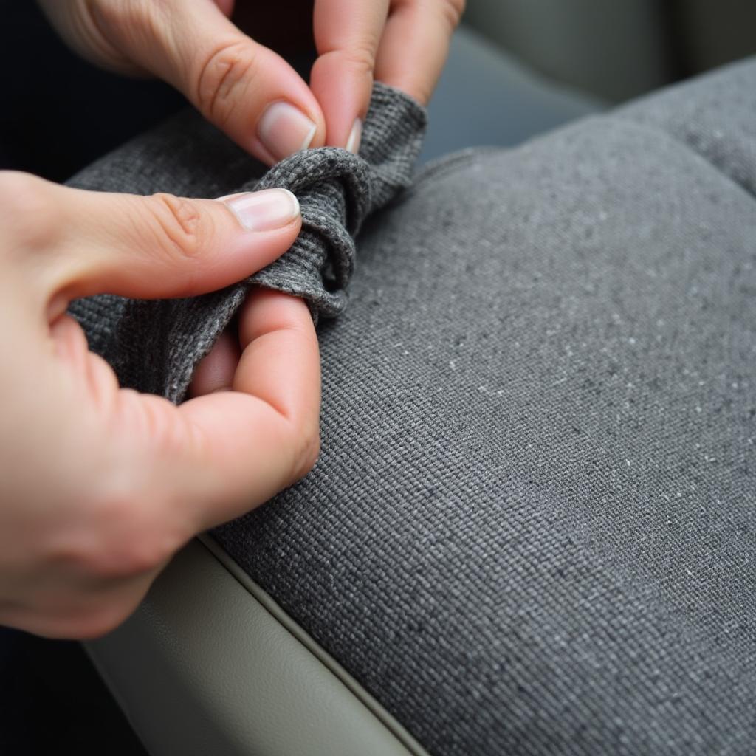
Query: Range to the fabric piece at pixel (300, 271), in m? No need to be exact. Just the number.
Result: 0.31
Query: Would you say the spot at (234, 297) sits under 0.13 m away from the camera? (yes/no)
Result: No.
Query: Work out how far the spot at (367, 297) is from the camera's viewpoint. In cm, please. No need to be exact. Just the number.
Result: 34
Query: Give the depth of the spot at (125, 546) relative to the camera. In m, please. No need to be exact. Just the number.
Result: 0.26
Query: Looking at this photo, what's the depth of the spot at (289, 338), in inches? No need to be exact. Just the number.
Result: 12
